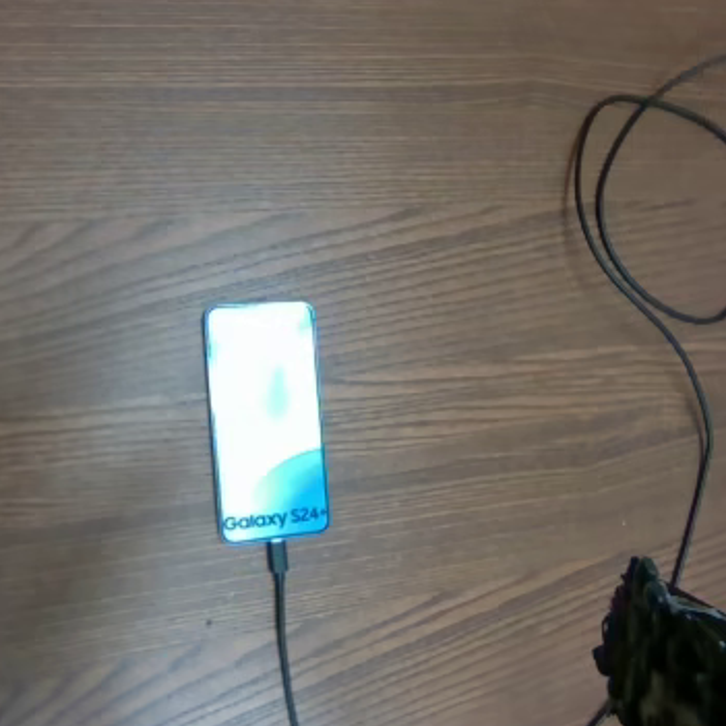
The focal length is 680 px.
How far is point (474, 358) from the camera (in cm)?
50.9
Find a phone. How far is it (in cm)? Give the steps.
Location: (261, 336)
Opposite edges: (258, 304), (275, 539)
Size in pixels = √((275 − 258)² + (539 − 304)²) = 236 px
Actual size ≈ 15.8 cm
Distance = focal length × actual size / size in pixels = 680 × 15.8 / 236 = 45.5 cm
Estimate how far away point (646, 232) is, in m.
0.564
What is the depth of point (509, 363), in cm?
51.7
